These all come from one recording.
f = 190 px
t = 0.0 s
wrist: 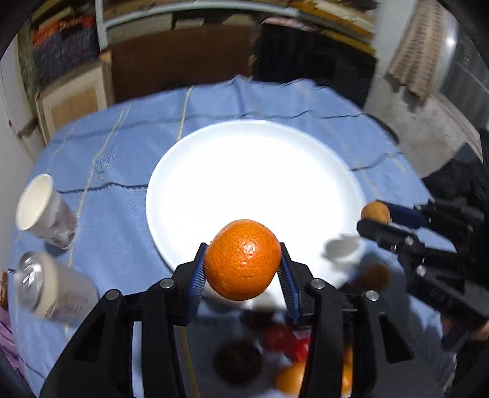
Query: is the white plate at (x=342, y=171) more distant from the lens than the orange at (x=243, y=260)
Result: yep
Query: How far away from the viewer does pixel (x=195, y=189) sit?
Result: 8.9 in
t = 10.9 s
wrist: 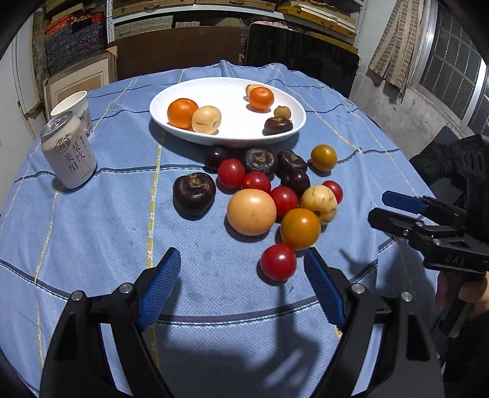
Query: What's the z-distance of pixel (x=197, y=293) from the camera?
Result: 5.4 in
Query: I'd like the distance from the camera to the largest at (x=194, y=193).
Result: 6.7 in
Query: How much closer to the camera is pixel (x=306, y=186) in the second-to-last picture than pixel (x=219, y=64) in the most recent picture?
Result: 9.9 in
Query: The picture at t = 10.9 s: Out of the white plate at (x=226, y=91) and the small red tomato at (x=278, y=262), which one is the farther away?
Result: the white plate
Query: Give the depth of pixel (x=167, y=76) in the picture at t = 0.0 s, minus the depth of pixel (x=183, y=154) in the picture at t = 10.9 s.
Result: 24.5 in
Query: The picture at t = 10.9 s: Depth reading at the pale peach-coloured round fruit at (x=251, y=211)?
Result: 6.1 in
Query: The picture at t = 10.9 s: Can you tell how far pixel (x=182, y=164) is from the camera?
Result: 8.5 in
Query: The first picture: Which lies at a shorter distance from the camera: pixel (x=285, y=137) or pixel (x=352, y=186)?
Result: pixel (x=352, y=186)
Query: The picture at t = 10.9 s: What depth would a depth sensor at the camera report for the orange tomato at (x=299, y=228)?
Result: 6.0 in
